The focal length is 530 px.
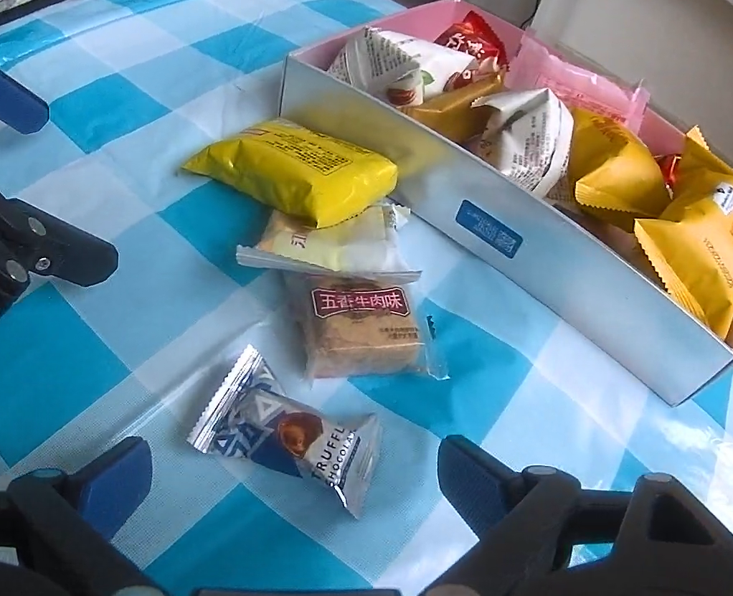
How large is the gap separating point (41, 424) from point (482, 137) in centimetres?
24.9

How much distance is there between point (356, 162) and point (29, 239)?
0.444ft

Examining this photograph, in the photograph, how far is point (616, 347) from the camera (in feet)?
0.740

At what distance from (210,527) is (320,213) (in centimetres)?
11.8

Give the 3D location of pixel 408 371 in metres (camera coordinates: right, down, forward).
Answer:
(0.016, 0.027, 0.198)

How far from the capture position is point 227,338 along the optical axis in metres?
0.193

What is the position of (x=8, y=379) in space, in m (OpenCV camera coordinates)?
(-0.125, 0.028, 0.157)

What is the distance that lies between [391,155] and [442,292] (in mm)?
67

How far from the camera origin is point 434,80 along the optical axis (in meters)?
0.260

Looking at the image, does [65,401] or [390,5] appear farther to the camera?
[390,5]

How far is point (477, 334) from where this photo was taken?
0.219 meters

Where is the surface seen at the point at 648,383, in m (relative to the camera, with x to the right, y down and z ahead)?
(0.134, 0.038, 0.225)

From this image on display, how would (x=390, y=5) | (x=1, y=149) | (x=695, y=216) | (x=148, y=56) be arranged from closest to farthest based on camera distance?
(x=695, y=216), (x=1, y=149), (x=148, y=56), (x=390, y=5)

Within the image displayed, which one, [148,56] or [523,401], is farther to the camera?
[148,56]

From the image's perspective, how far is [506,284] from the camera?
24.1 centimetres

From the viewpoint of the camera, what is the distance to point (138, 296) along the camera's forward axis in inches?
7.59

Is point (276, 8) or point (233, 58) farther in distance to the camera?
point (276, 8)

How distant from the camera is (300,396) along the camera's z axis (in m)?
0.185

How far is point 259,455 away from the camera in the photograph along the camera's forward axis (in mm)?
160

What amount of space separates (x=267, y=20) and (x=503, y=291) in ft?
0.860

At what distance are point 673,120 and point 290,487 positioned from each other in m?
1.306

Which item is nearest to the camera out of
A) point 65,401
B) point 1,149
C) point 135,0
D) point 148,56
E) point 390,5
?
point 65,401

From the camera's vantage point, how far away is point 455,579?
0.061 meters
